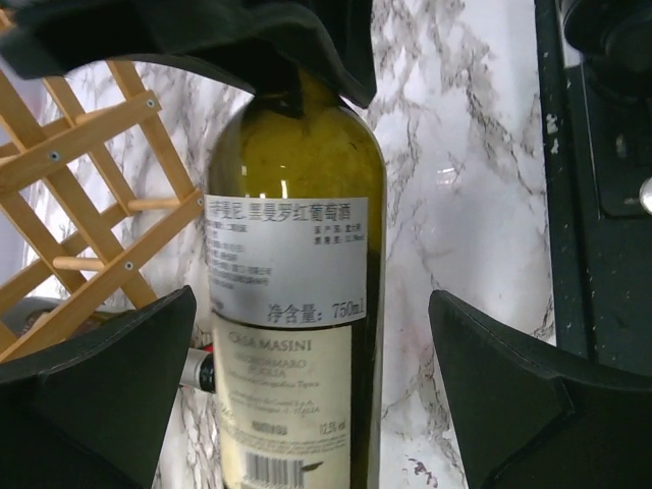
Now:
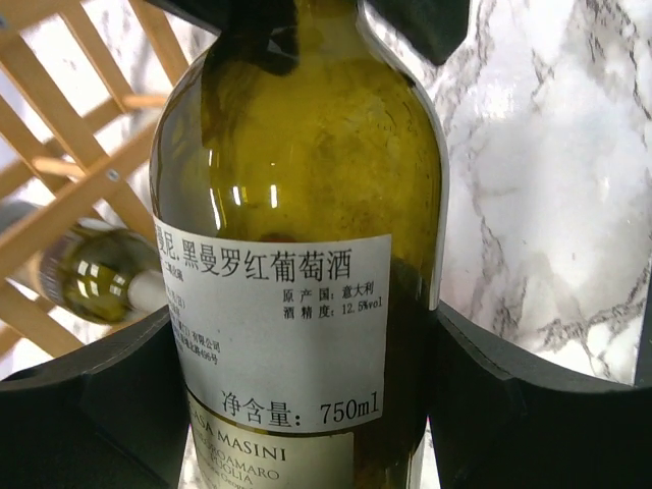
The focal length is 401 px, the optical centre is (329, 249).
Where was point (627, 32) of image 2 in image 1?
[506, 138]
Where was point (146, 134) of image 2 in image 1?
[154, 231]
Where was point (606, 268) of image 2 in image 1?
[524, 302]
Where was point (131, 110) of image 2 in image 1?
[135, 213]
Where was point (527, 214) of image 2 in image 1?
[462, 268]
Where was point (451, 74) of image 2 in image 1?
[394, 171]
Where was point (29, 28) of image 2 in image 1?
[73, 157]
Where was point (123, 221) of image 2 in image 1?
[134, 304]
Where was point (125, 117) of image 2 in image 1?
[127, 219]
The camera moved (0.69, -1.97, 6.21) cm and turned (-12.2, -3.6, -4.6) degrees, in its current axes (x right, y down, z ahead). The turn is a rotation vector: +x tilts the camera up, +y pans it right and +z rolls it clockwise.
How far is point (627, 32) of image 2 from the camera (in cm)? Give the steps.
Match in image 1: (506, 138)
Lens distortion: small
With the camera's turn undone = (506, 138) rotated by (12.2, 3.6, 4.6) degrees = (567, 51)
Shift in x = 567 − 627 = -60 px
Pixels from centre = 567 − 329 = 238 px
Depth = (focal length × move right − pixels from centre × move ahead) ÷ shift = (401 × 0.69 − 238 × 6.21) ÷ (-60) = (276.69 − 1477.98) ÷ (-60) = -1201.29 ÷ (-60) = 20.0 cm
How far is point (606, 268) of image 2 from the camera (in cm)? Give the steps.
Match in image 1: (524, 302)
Lens distortion: small
With the camera's turn undone = (524, 302) rotated by (12.2, 3.6, 4.6) degrees = (553, 234)
Shift in x = 553 − 606 = -53 px
Pixels from centre = 553 − 329 = 224 px
Depth = (focal length × move right − pixels from centre × move ahead) ÷ shift = (401 × 0.69 − 224 × 6.21) ÷ (-53) = (276.69 − 1391.04) ÷ (-53) = -1114.35 ÷ (-53) = 21.0 cm
